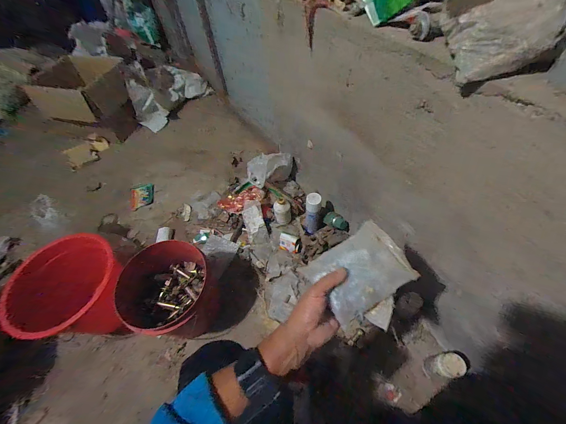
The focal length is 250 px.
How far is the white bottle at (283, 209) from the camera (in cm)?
107.1
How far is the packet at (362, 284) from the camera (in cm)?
39.3
